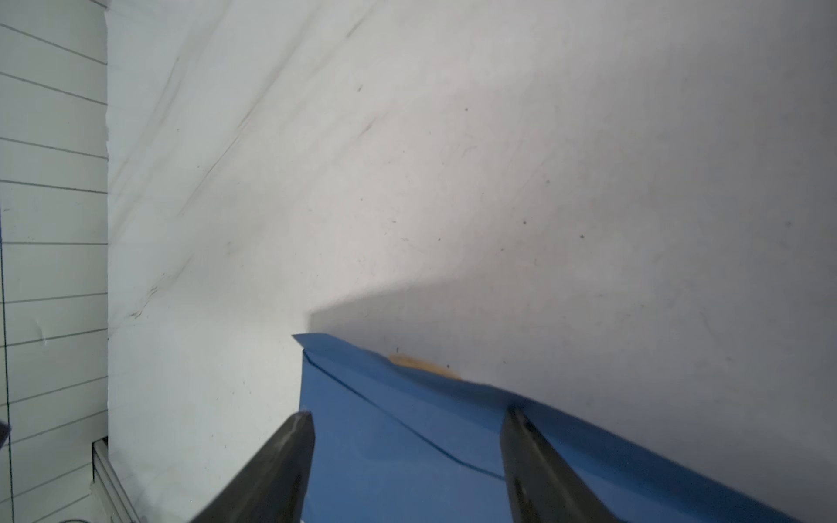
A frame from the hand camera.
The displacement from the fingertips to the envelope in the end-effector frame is 0.2 centimeters left, 6.1 centimeters down and 2.8 centimeters forward.
